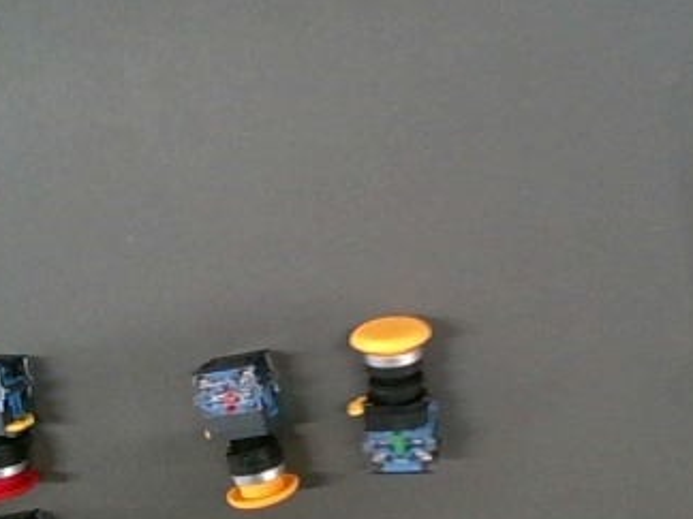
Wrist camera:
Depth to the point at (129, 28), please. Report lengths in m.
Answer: The depth is 0.423 m.
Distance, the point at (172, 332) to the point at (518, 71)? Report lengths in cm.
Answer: Straight line: 22.6 cm.
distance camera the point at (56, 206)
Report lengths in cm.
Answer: I'd estimate 45.2 cm.
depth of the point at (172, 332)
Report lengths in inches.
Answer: I'd say 18.0 in.
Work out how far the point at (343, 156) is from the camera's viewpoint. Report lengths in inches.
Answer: I'd estimate 16.4 in.
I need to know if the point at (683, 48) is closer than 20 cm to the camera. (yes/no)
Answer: no
